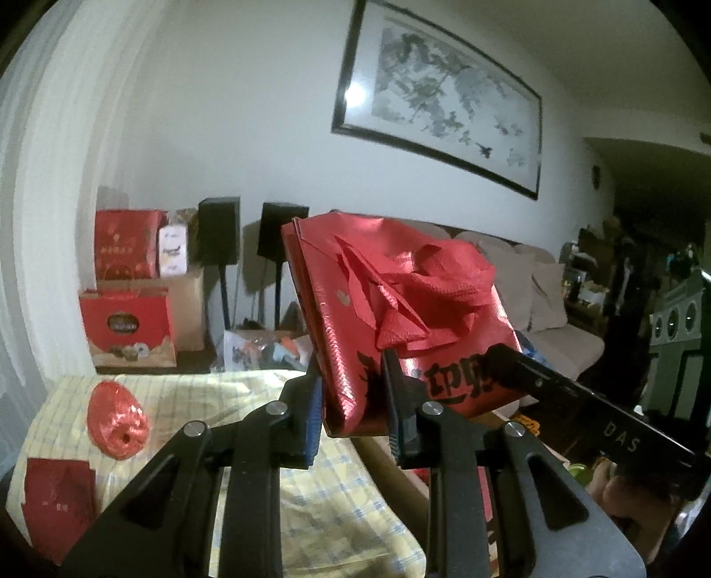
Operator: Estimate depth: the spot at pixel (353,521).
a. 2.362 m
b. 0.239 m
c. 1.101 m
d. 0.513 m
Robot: b
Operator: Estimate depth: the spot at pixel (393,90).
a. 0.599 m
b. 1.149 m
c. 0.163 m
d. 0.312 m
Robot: b
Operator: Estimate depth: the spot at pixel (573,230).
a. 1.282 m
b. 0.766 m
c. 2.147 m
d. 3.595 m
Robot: c
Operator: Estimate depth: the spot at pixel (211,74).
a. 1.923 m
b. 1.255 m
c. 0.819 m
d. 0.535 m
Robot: c
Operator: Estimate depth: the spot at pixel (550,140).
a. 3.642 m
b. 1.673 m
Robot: b
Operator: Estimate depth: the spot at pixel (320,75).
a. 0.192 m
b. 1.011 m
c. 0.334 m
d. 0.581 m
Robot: b
